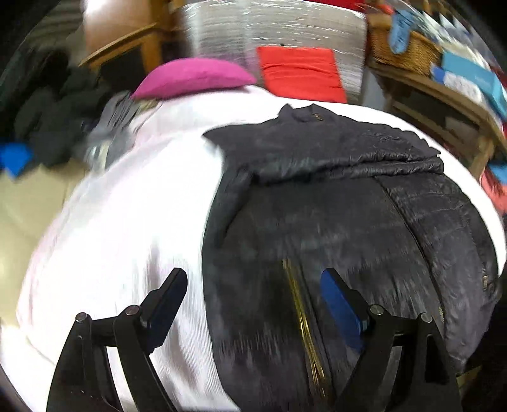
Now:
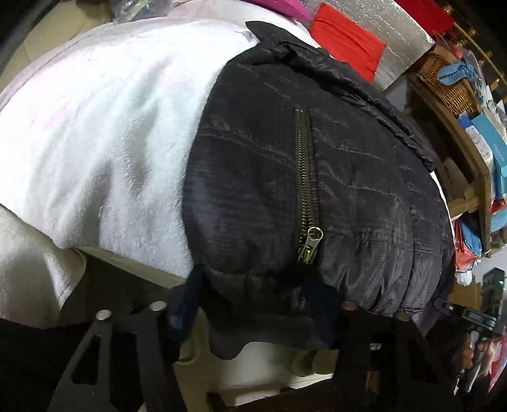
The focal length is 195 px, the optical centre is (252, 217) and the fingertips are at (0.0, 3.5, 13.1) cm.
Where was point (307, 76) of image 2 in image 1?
[282, 183]
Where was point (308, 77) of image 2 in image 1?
[283, 184]
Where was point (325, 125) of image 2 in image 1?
[317, 259]
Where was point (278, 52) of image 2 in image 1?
[243, 182]
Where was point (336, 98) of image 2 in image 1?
[321, 188]
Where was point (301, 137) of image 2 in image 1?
[298, 307]
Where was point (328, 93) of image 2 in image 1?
[310, 193]
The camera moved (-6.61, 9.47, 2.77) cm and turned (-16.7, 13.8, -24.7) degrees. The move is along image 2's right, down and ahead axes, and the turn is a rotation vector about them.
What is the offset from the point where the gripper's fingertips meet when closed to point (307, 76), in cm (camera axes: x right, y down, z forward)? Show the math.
Match in image 1: (282, 183)
Lens distortion: too large to triangulate
Estimated depth: about 21.8 cm
Right of the camera: about 7.9 cm
Down from the camera: about -20.3 cm
Offset = (right, down, depth) - fingertips = (7.9, -20.3, 21.8) - (0.0, 3.5, 13.1) = (7.9, -23.8, 8.7) cm
Between the fingers? no
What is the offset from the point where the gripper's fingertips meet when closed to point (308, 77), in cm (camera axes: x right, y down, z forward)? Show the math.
Match in image 1: (283, 184)
Lens distortion: too large to triangulate
Estimated depth: about 21.9 cm
Right of the camera: about 8.0 cm
Down from the camera: about -20.3 cm
Offset = (right, down, depth) - fingertips = (8.0, -20.3, 21.9) - (0.0, 3.5, 13.1) = (8.0, -23.8, 8.8) cm
Between the fingers? no
